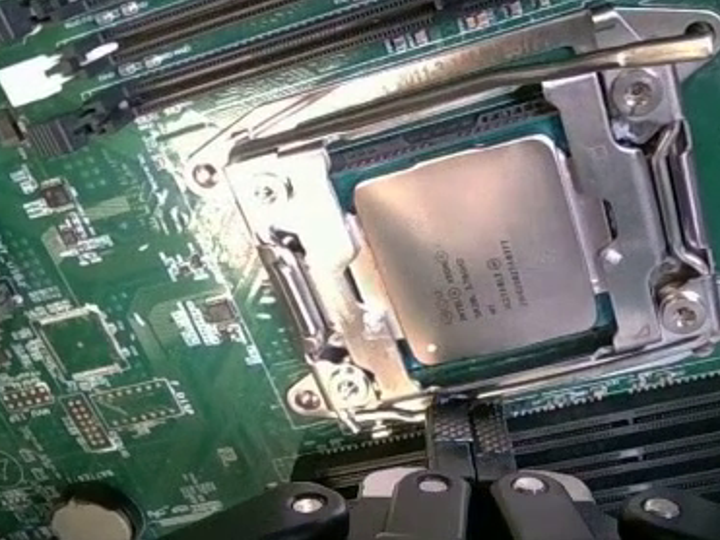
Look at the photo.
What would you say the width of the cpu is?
approximately 0.038 m
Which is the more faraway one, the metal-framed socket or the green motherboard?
the green motherboard
